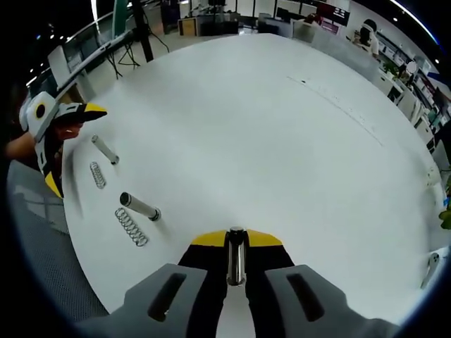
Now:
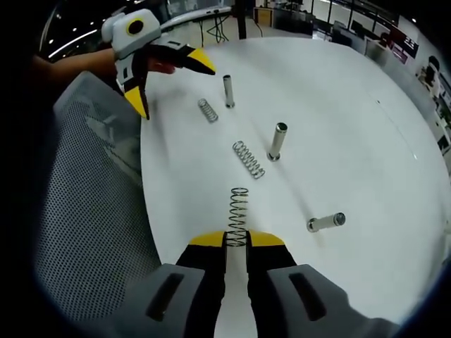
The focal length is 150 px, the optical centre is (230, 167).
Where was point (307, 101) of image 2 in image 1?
[197, 122]
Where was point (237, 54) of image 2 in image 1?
[134, 86]
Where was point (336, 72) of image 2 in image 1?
[246, 65]
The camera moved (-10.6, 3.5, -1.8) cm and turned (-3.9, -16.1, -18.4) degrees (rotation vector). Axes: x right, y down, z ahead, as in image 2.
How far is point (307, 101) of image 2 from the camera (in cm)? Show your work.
Match in image 1: (197, 122)
Lens distortion: too large to triangulate
Depth by eye ≈ 23.2 cm
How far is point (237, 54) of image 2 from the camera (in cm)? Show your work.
Match in image 1: (134, 86)
Lens distortion: too large to triangulate
Depth by eye ≈ 35.2 cm
